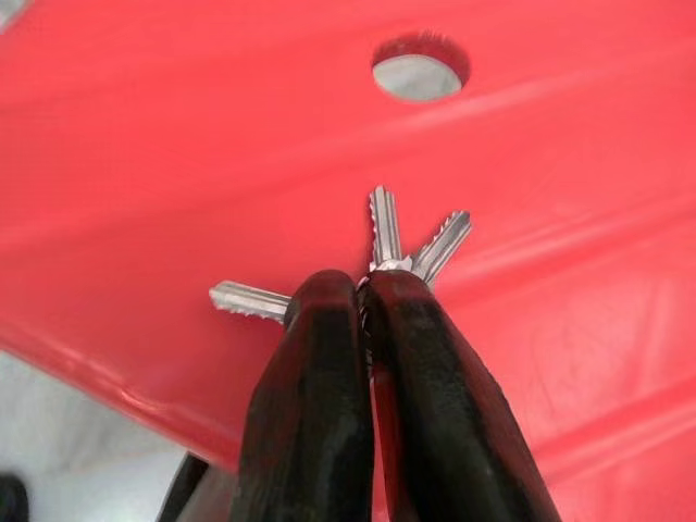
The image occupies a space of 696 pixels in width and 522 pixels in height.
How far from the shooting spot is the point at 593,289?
115mm

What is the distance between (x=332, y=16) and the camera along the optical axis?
14.1 cm

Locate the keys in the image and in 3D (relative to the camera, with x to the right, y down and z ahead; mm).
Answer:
[383, 252], at (9, -1, 109)

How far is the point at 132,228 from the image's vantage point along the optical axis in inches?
4.37

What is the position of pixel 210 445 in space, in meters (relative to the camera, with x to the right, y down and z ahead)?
(-0.030, 0.041, 0.096)

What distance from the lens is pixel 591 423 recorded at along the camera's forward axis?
0.341 feet

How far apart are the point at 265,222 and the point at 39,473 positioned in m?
0.566

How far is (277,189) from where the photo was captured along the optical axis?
4.64 inches

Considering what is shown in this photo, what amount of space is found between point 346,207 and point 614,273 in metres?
0.075

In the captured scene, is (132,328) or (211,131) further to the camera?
(211,131)

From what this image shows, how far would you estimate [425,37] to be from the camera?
14.2cm

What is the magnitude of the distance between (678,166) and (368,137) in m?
0.094

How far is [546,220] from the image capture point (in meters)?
0.120

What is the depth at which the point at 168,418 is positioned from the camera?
9.7 cm

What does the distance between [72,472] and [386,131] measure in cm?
56.9

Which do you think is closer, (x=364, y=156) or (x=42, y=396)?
(x=364, y=156)

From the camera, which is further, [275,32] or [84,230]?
[275,32]

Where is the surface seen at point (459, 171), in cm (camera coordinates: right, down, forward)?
(3.2, -2.4, 12.4)
